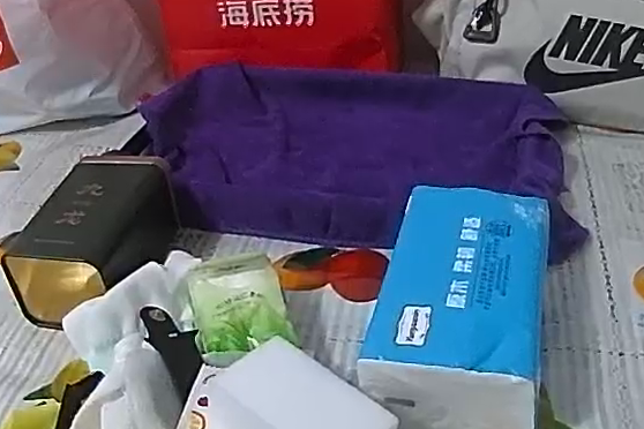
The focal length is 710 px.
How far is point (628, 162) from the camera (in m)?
0.584
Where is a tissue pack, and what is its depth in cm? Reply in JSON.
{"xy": [467, 317], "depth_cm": 35.4}
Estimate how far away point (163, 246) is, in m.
0.487
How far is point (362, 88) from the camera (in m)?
0.649
